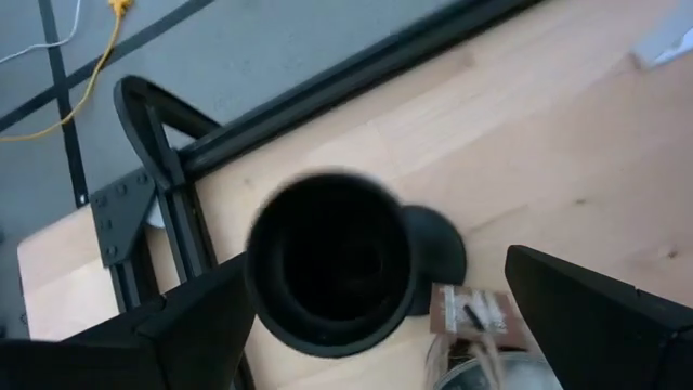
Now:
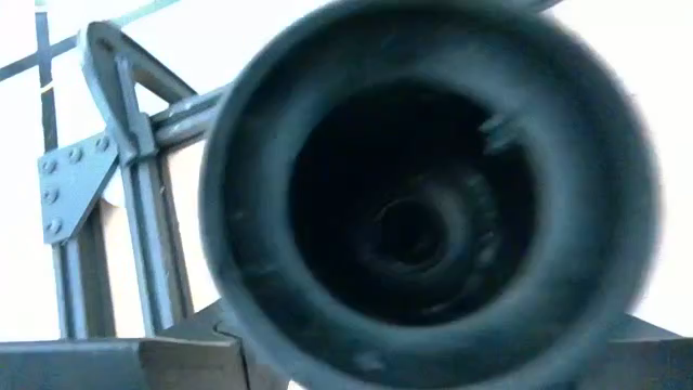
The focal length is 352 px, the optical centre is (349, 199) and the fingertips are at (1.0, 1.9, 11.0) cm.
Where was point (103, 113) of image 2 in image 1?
[139, 154]
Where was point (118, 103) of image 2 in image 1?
[152, 145]
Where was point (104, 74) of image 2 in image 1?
[138, 121]
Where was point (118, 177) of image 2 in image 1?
[157, 205]
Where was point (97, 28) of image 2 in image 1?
[130, 82]
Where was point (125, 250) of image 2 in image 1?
[169, 264]
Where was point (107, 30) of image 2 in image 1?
[137, 82]
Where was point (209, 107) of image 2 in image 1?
[227, 139]
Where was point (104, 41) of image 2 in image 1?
[135, 92]
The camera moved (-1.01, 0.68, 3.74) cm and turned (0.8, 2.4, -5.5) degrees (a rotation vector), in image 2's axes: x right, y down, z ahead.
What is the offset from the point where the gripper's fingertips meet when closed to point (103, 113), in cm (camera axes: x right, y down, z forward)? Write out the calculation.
In image 1: (139, 154)
Lens distortion: small
With the camera's turn undone = (139, 154) rotated by (-0.8, -2.4, 5.5) degrees = (124, 137)
Parallax in y = 137 - 113 = 24 px
Pixels from centre = 137 - 199 = -62 px
Depth = (focal length * move down - pixels from centre * move ahead) / parallax = (352 * 0.68 - (-62) * 3.74) / 24 = (239.36 - (-231.88)) / 24 = 471.24 / 24 = 19.6 cm
Right of the camera: about -13.9 cm
Down from the camera: about -4.8 cm
From the fingertips = (right, down, depth) - fingertips = (-13.9, -4.8, 19.6) - (1.0, 1.9, 11.0) = (-14.9, -6.7, 8.6) cm
If I closed now, would that point be between the fingertips? no
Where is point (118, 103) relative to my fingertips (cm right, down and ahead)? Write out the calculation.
In image 1: (152, 145)
Lens distortion: small
With the camera's turn undone = (152, 145) rotated by (-0.8, -2.4, 5.5) degrees = (139, 129)
Parallax in y = 129 - 103 = 26 px
Pixels from centre = 129 - 199 = -70 px
Depth = (focal length * move down - pixels from centre * move ahead) / parallax = (352 * 0.68 - (-70) * 3.74) / 26 = (239.36 - (-261.8)) / 26 = 501.16 / 26 = 19.3 cm
Right of the camera = (x - centre x) * depth / focal length = (118 - 349) * 19.3 / 352 = -12.7 cm
Down from the camera = (y - centre y) * depth / focal length = (103 - 199) * 19.3 / 352 = -5.3 cm
From the fingertips = (right, down, depth) - fingertips = (-12.7, -5.3, 19.3) - (1.0, 1.9, 11.0) = (-13.7, -7.2, 8.3) cm
If I closed now, would that point be between the fingertips? no
